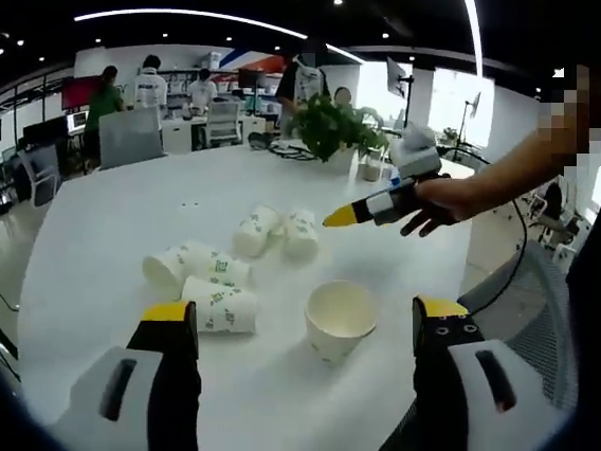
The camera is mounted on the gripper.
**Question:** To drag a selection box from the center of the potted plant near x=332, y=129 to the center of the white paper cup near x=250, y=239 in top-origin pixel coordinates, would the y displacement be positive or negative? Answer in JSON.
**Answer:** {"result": "positive"}

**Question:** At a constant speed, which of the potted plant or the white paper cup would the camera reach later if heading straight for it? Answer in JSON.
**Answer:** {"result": "the potted plant"}

